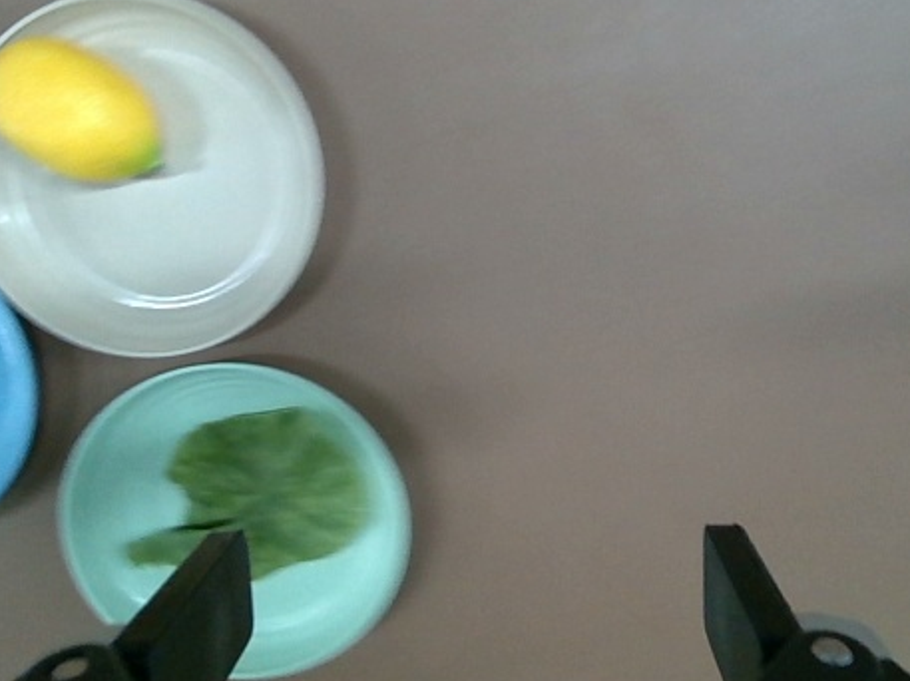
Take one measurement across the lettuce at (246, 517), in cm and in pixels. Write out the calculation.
True size ≈ 10.4 cm
Endpoints: (223, 418), (261, 581)
Size in pixels = sqrt((261 - 223)^2 + (581 - 418)^2) = 167 px
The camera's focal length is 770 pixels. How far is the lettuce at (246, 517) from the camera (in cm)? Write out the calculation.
Depth = focal length * true size / size in pixels = 770 * 10.4 / 167 = 48.0 cm
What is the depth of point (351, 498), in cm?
45.4
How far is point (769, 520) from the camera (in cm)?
47.3
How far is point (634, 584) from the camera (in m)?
0.478
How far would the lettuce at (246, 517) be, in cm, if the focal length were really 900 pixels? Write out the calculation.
Depth = focal length * true size / size in pixels = 900 * 10.4 / 167 = 56.0 cm
